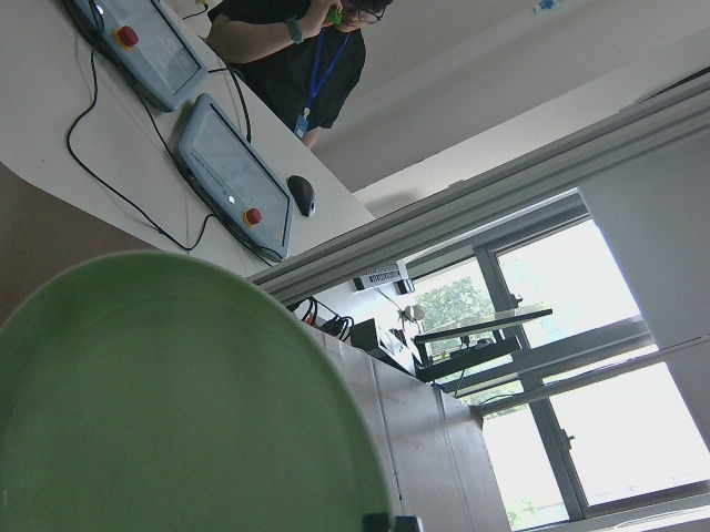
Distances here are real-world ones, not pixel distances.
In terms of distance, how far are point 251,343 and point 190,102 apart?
2.794 feet

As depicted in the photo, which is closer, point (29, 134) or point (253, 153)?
point (29, 134)

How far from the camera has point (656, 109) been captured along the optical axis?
0.513 metres

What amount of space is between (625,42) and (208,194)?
6.879 feet

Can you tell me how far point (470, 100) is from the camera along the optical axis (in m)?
2.459

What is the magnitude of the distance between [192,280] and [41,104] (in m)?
0.561

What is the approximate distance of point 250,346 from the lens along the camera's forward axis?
234 millimetres

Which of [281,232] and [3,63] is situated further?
[281,232]

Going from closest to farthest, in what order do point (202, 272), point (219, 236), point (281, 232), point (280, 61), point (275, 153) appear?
point (202, 272), point (219, 236), point (281, 232), point (275, 153), point (280, 61)

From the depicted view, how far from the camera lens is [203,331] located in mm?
233

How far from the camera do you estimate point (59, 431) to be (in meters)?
0.221

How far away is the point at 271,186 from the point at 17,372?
89.5cm

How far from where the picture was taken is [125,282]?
0.753 feet

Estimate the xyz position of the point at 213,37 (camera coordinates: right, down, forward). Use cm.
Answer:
(-36.1, -59.1, 131.4)

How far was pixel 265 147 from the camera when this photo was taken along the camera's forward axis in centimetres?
120.2

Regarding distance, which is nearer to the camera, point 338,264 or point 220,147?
point 338,264

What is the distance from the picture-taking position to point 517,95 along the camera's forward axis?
7.753 ft

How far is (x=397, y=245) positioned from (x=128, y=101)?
0.508 meters

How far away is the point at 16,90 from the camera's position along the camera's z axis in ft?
2.015

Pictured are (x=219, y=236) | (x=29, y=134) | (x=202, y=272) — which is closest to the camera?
(x=202, y=272)

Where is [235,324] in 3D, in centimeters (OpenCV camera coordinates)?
(-5.5, 2.6, 23.5)

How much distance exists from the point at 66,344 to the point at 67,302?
20mm

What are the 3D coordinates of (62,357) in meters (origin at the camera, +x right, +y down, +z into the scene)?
(-0.130, 0.040, 0.228)
